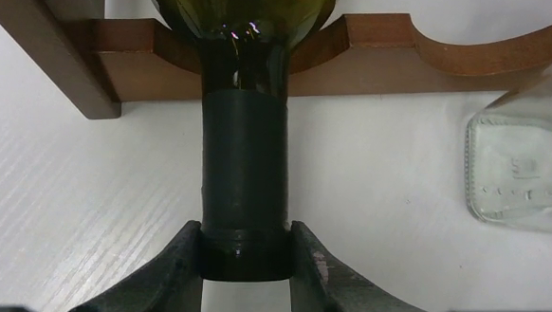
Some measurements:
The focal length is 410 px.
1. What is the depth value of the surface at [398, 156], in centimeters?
19.0 centimeters
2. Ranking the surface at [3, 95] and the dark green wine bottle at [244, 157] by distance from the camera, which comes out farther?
The surface at [3, 95]
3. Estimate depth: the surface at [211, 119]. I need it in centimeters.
13.4 centimeters
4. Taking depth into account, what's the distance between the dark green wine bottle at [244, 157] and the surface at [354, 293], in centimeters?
5.9 centimeters
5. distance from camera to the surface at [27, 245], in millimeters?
159 millimeters
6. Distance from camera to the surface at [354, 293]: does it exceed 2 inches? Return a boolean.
True
